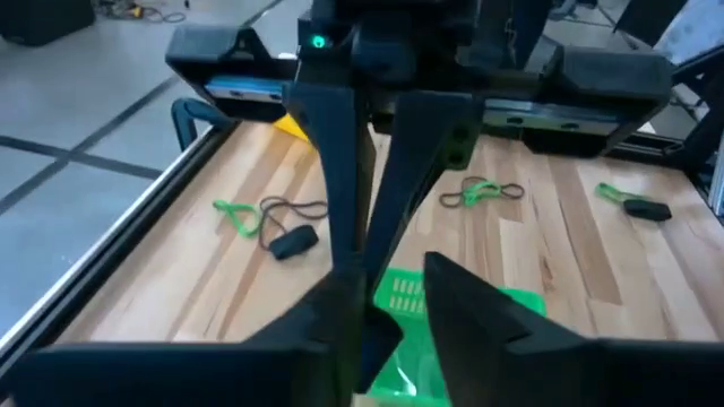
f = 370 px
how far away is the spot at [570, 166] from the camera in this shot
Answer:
58.1cm
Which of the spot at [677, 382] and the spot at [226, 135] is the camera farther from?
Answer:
the spot at [226, 135]
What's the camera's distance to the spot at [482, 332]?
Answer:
6.6cm
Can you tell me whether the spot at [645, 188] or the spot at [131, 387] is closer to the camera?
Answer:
the spot at [131, 387]
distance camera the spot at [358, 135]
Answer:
13.2cm
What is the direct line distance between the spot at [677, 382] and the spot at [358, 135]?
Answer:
11.0cm
